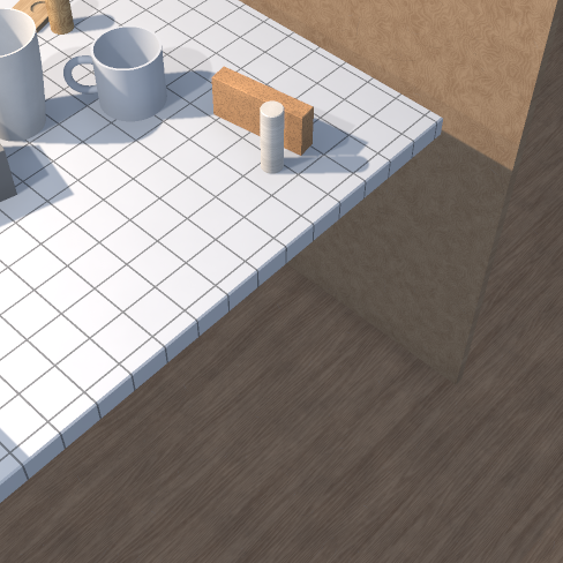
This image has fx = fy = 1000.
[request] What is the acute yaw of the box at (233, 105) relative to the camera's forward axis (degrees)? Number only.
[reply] 57
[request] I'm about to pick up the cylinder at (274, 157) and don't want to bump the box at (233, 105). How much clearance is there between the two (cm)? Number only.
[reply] 1.8
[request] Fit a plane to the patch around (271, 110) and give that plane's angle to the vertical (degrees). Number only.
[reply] 89
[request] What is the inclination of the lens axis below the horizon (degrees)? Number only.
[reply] 52
